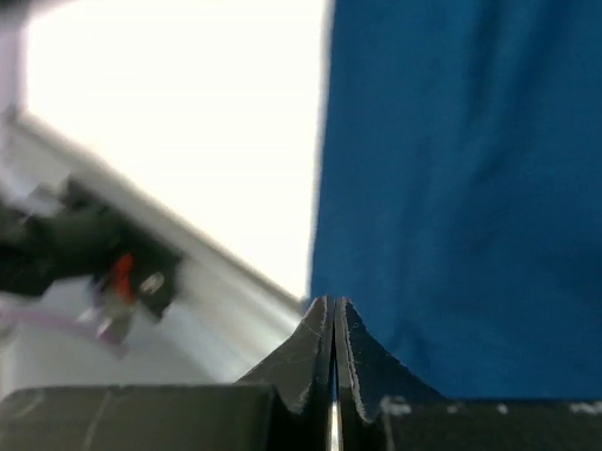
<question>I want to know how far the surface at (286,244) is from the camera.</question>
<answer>Maybe 0.306 m.</answer>
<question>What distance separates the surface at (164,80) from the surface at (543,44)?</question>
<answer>Straight line: 0.289 m.</answer>
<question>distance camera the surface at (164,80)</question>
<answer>The surface at (164,80) sits about 0.384 m away.</answer>
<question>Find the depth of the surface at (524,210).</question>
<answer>Somewhere near 0.199 m.</answer>
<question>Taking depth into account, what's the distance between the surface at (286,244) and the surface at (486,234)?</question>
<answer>Just about 0.135 m.</answer>
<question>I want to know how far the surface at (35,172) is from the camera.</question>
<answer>0.574 m from the camera.</answer>
